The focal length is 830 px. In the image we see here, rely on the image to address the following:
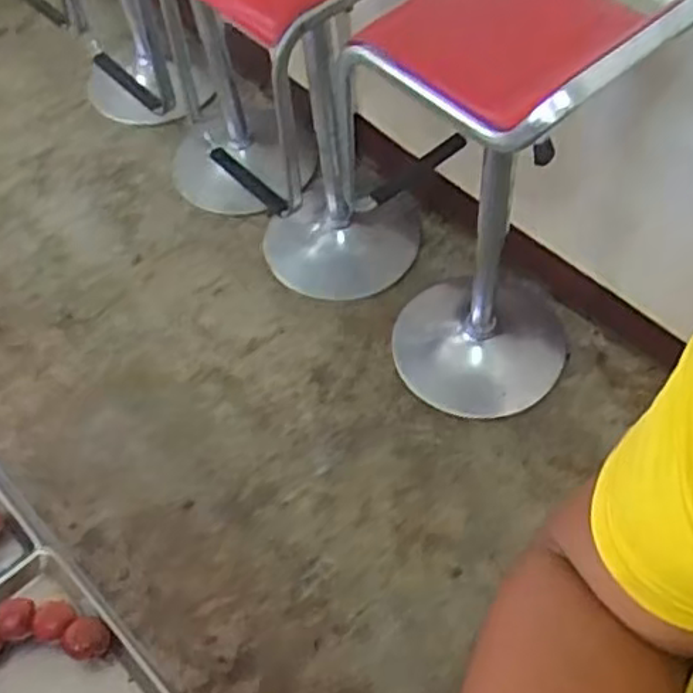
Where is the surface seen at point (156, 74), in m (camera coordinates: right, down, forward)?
(-0.481, -0.689, 2.192)

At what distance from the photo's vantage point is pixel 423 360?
71.32 inches

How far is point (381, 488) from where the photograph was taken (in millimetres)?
1632

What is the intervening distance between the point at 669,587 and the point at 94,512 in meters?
1.411

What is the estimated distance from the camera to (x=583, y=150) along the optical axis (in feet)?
5.416

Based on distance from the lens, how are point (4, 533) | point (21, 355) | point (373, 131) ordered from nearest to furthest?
point (4, 533), point (21, 355), point (373, 131)

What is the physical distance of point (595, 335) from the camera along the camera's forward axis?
1.866 metres

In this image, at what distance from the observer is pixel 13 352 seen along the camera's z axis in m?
1.892

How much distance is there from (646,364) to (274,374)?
812mm

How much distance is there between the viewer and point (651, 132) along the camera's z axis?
1.561 m

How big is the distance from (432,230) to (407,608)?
0.933 metres

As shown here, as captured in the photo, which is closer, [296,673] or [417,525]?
[296,673]

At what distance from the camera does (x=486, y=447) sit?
1.690m

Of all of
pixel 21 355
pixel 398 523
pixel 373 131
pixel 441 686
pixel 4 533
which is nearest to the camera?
pixel 4 533

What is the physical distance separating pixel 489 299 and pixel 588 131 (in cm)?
37.9

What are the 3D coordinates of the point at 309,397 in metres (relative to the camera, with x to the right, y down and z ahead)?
(-0.077, 0.109, 1.753)

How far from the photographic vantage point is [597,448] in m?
1.647

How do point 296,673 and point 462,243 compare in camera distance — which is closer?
point 296,673

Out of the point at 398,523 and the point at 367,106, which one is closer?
the point at 398,523

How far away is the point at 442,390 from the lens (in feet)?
5.719

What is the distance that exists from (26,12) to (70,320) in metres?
0.814

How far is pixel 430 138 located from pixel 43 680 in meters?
1.727

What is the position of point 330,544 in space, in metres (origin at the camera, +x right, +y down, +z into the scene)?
(-0.029, 0.376, 1.551)
